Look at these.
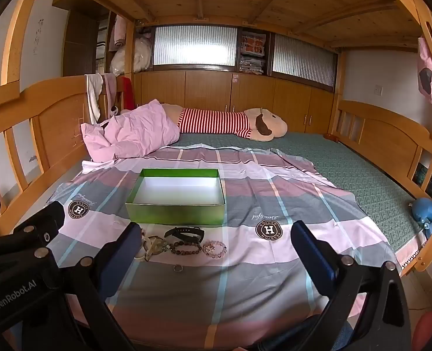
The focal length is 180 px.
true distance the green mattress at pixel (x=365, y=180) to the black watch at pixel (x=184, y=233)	40 in
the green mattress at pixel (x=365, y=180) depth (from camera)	31 in
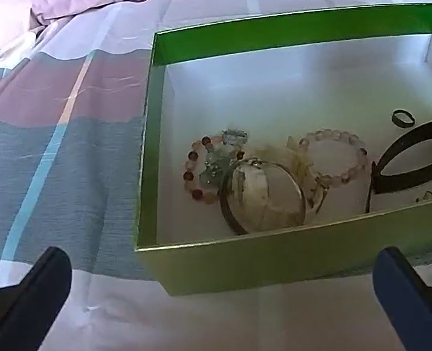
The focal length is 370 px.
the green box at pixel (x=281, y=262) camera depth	8 in
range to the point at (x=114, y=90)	15 in
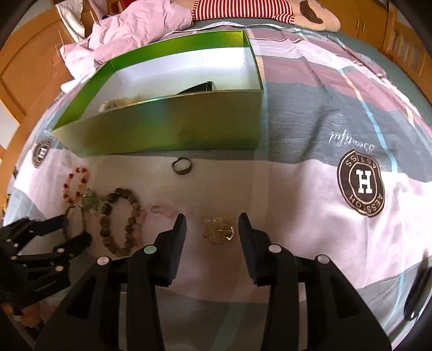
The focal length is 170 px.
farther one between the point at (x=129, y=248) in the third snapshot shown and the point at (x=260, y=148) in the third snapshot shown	the point at (x=260, y=148) in the third snapshot shown
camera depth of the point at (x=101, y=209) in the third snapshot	6 in
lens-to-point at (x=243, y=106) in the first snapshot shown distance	57 in
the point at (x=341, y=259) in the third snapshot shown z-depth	4 in
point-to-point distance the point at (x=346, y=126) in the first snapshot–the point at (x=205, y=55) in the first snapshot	57 in
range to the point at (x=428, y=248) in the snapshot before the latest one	8 in
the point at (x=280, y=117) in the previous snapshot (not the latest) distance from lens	13 in
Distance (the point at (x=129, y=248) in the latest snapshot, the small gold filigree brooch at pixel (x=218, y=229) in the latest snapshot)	3 in
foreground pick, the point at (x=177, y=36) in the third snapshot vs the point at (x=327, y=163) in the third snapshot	the point at (x=327, y=163) in the third snapshot
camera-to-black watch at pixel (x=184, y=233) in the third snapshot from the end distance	18 in
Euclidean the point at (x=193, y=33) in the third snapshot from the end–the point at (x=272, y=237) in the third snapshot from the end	62 in
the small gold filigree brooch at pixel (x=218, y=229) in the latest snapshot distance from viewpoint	5 in
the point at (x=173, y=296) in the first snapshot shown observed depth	12 in
